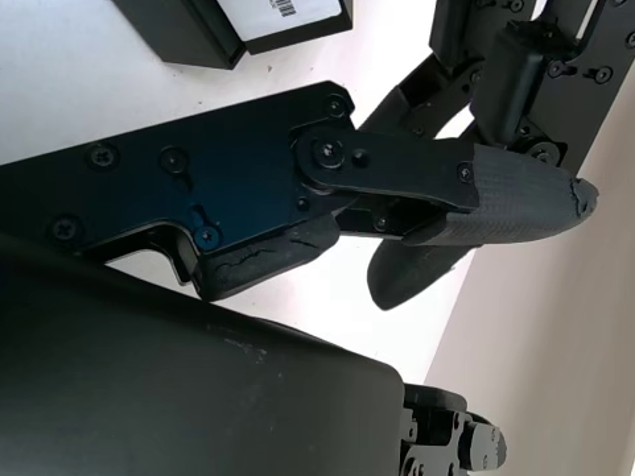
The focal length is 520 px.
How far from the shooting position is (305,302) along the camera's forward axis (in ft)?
1.16

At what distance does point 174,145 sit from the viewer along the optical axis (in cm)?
8.1

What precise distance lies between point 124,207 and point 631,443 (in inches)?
27.33

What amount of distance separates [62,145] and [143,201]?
0.414 feet

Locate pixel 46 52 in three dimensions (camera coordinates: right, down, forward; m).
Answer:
(-0.086, -0.060, 0.173)

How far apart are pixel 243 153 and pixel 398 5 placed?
0.963ft

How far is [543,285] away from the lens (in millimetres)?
758

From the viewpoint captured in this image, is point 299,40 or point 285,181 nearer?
point 285,181

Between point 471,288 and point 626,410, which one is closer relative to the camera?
point 626,410

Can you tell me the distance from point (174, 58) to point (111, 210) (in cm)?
13.7

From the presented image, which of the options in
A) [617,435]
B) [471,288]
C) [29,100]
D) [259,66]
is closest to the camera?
[29,100]

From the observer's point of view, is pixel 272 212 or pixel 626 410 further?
pixel 626 410

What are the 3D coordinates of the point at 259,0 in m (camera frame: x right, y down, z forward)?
(-0.018, -0.075, 0.166)

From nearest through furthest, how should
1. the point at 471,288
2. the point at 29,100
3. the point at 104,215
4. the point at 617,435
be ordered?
the point at 104,215 → the point at 29,100 → the point at 617,435 → the point at 471,288

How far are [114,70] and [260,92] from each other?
77mm

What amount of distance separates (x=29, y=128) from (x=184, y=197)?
122 mm

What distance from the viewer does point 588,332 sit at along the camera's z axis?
715mm

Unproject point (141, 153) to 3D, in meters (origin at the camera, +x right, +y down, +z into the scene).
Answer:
(-0.026, -0.012, 0.079)

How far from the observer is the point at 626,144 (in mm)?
774

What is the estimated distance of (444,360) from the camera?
774mm

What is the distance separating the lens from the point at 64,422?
56mm

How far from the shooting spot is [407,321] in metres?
0.52

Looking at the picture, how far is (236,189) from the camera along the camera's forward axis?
0.08 m
